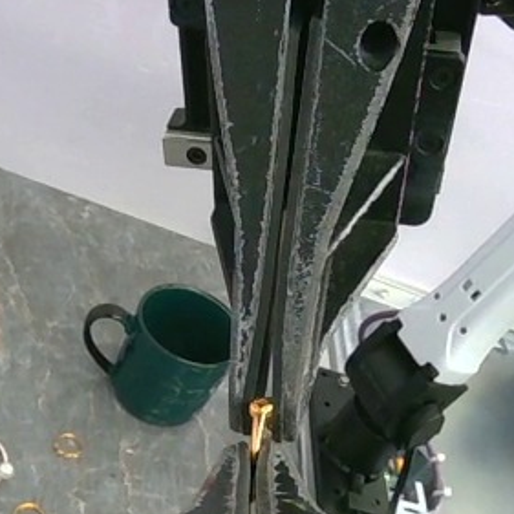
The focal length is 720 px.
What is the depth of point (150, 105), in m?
0.731
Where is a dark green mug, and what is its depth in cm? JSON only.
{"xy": [167, 370], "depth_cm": 54.4}
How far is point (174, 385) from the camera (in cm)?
55.5
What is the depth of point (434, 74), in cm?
17.1
